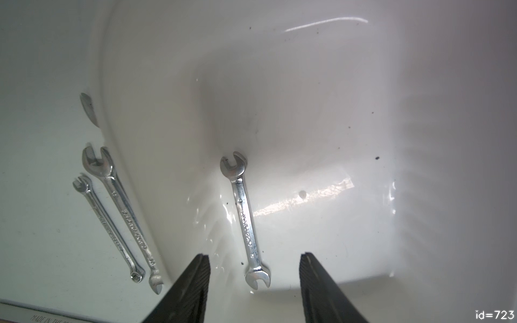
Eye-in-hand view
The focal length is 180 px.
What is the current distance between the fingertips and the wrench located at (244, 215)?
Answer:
2.3in
